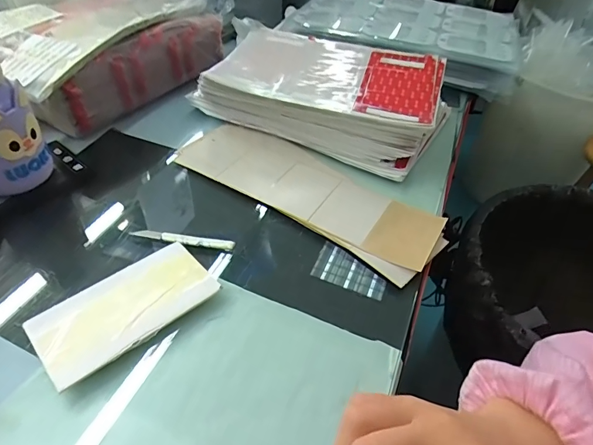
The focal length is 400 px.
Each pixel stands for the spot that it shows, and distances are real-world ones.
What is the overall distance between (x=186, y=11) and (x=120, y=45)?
157 mm

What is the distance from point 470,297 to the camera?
662mm

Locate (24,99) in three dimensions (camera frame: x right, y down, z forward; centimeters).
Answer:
(-29.5, -13.3, 43.5)

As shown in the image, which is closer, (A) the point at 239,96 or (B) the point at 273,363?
(B) the point at 273,363

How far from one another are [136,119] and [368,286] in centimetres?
45.4

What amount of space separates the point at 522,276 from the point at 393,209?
2.456ft

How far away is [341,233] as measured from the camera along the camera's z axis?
0.58 metres

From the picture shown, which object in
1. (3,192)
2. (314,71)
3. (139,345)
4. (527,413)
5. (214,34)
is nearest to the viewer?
(527,413)

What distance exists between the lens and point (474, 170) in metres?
1.45

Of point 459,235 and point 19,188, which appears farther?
point 459,235

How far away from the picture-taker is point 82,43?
1.809 feet

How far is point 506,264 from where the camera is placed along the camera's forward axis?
3.288 feet

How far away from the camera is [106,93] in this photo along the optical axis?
56.3 cm

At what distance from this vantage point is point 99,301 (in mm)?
362

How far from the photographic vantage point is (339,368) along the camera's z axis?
349mm

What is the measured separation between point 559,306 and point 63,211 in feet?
3.81

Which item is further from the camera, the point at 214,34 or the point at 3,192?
the point at 214,34

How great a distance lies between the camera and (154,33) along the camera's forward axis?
599mm

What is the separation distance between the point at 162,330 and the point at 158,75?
432 mm

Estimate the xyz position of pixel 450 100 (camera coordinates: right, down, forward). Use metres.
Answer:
(0.263, -0.209, 0.687)

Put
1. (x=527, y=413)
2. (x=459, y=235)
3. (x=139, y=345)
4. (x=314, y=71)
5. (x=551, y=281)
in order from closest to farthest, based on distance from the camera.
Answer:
(x=527, y=413) → (x=139, y=345) → (x=314, y=71) → (x=459, y=235) → (x=551, y=281)

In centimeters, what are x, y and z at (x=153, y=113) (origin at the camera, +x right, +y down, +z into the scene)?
(-22.3, -17.0, 62.7)

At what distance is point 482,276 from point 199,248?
48.4 cm
